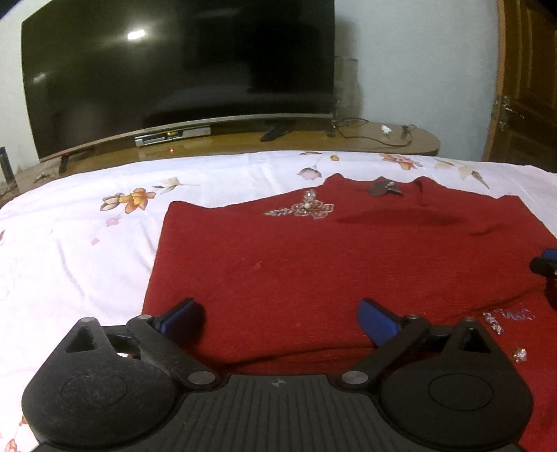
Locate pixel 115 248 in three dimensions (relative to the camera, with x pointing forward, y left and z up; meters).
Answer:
(0.203, 0.149, -0.006)

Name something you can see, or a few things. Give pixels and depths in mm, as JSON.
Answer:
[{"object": "knitted sweater", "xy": [313, 271], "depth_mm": 174}, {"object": "dark television", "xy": [178, 77], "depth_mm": 649}, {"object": "silvery beaded flower motif", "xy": [306, 209], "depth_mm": 243}, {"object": "bed", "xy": [70, 223], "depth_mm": 230}, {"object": "bedsheet", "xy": [77, 250], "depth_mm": 195}, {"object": "red garment", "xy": [296, 261], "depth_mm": 183}]

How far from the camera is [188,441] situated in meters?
0.038

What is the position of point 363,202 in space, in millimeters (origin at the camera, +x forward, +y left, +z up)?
(248, -83, 39)

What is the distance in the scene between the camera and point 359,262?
181 mm

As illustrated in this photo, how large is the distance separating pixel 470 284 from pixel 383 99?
1.080 m

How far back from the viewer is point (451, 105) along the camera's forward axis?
0.942 meters

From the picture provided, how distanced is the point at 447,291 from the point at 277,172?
24.0cm

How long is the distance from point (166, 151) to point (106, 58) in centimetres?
42.3

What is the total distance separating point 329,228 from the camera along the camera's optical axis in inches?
8.40

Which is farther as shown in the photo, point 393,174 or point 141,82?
point 141,82

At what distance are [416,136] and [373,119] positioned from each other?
234mm

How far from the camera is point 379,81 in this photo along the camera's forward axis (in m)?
0.904

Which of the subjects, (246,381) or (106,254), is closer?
(246,381)

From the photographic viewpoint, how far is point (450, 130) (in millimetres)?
1021

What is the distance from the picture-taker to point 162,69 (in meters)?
0.624

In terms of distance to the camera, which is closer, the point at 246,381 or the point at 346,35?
the point at 246,381

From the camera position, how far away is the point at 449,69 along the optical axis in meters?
0.829
